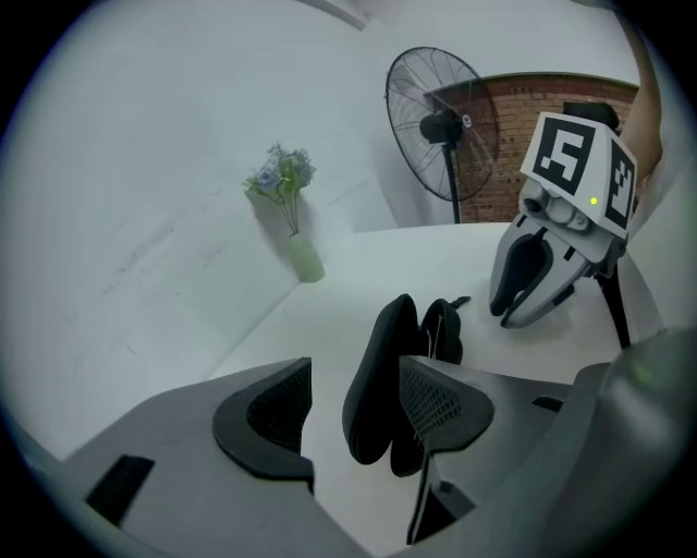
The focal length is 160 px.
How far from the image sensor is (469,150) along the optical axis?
26.32 inches

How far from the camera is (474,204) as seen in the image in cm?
128.8

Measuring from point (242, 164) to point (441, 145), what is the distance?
90.6cm

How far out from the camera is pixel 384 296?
0.279m

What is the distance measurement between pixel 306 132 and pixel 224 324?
57.4 cm

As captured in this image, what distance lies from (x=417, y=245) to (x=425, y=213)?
35.71 inches

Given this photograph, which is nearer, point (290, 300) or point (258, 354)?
point (258, 354)

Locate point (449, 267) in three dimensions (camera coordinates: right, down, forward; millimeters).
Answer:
(174, -19, 270)

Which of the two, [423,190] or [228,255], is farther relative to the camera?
[423,190]

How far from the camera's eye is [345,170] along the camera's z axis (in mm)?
533

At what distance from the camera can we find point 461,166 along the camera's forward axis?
0.759m

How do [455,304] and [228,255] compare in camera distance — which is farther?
[228,255]

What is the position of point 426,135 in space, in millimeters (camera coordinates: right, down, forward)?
(391, -750, 662)

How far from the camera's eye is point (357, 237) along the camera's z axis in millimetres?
541

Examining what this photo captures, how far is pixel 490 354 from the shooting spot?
140 mm

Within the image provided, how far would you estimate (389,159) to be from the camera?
0.739m

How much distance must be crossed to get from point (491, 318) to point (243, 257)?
1.499 ft

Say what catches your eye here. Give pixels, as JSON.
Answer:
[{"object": "fan", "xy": [441, 125]}, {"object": "brick wall", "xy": [545, 99]}]
